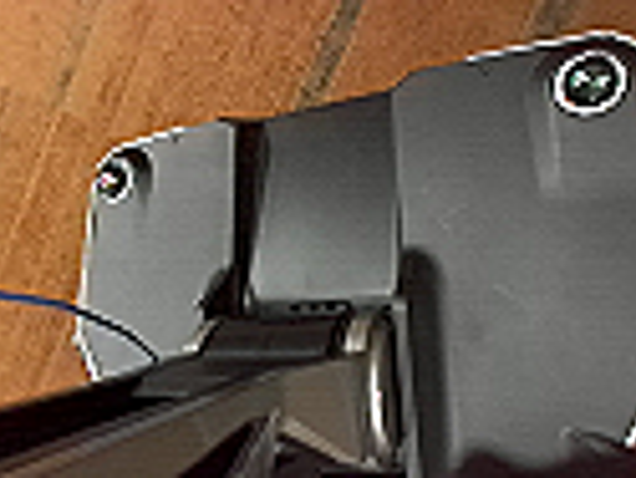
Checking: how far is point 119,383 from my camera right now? 245 millimetres from the camera.
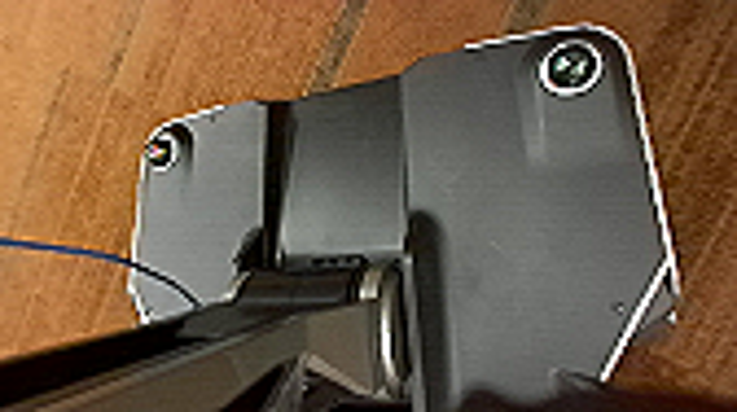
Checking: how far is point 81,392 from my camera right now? 134 millimetres from the camera.
